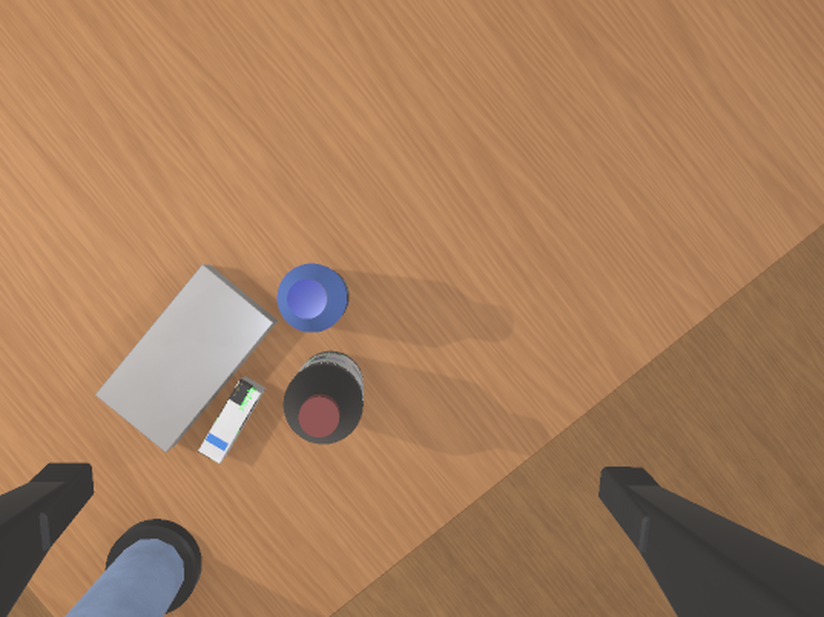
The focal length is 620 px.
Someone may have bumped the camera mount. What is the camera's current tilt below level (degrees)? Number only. 85
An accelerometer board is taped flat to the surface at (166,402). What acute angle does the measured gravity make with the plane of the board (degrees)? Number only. 90
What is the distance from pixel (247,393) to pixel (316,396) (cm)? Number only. 15.1
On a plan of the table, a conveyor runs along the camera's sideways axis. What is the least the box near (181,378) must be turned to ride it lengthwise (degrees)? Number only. 50
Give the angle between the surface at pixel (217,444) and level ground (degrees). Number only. 1
